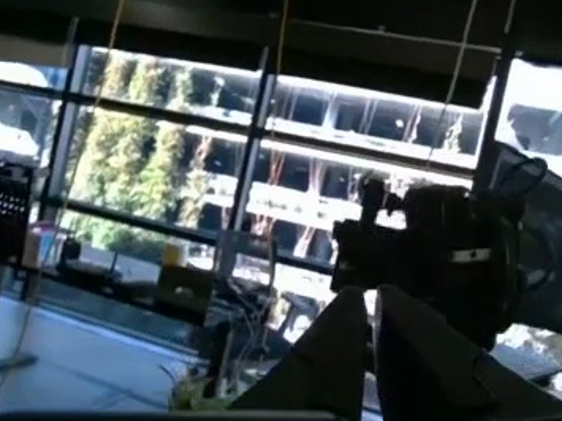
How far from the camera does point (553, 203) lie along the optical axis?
49.31 inches

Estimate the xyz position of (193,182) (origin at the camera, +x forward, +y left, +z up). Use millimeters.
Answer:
(3851, 632, 201)

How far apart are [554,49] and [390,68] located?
40.80 inches

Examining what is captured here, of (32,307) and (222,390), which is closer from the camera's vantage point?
(222,390)

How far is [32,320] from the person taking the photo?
3909 mm

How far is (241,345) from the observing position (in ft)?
8.329

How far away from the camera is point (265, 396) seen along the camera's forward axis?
6.1cm

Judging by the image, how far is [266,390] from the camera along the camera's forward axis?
2.48 inches

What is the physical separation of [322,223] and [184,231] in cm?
103.6

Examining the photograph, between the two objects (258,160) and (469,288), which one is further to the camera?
(258,160)

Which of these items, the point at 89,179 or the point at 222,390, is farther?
the point at 89,179

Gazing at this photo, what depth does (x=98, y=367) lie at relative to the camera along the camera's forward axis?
10.921ft

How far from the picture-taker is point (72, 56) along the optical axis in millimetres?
4141

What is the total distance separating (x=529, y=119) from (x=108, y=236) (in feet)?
10.285

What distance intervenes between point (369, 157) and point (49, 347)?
250.0cm

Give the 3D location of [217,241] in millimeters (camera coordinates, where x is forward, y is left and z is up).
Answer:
(3643, 436, -219)

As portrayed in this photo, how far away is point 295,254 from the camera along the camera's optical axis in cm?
364.4

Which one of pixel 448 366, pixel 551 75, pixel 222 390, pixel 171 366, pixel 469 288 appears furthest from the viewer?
pixel 171 366

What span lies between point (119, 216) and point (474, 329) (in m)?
3.841

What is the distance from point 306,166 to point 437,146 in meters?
0.918

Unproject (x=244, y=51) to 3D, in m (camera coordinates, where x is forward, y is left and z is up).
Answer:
(3.750, 0.254, 1.142)

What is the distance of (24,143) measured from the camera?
424.9cm

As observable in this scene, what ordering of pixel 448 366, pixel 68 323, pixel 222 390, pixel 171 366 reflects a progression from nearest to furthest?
pixel 448 366, pixel 222 390, pixel 171 366, pixel 68 323
